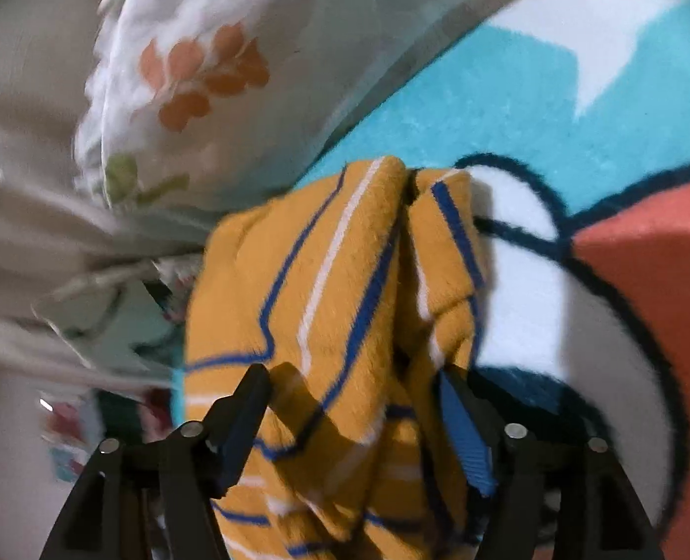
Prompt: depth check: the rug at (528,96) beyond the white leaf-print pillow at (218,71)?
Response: No.

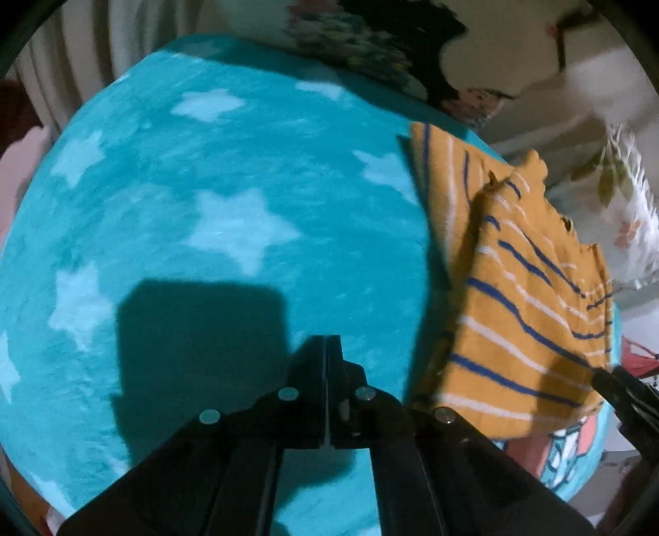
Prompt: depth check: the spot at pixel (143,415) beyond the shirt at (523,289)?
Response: No.

